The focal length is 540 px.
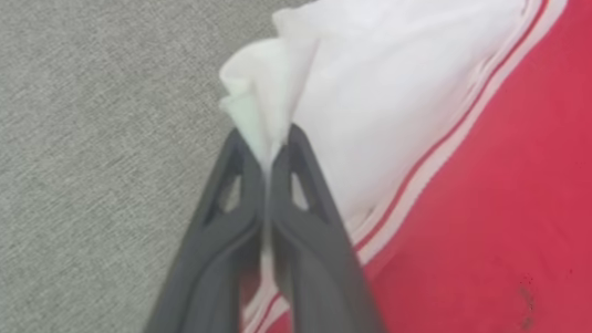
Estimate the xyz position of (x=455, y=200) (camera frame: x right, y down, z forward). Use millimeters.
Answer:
(61, 13, 209)

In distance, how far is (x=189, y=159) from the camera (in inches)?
8.55

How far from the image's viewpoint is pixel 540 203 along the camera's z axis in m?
0.208

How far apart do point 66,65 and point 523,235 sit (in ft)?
0.660

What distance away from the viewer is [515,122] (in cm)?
21.6

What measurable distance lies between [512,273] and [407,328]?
44 mm

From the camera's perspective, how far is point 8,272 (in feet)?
0.686

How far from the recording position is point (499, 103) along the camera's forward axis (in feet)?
0.714

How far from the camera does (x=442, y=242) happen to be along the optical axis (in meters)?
0.205

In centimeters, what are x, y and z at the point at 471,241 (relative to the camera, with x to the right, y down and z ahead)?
(6.5, 2.7, 20.5)

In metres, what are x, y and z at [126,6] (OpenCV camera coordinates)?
(-0.078, -0.074, 0.241)

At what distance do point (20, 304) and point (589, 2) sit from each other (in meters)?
0.263

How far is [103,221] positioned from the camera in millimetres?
212

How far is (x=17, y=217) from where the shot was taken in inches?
8.47

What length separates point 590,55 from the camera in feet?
0.732

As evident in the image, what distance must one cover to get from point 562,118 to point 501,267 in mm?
65
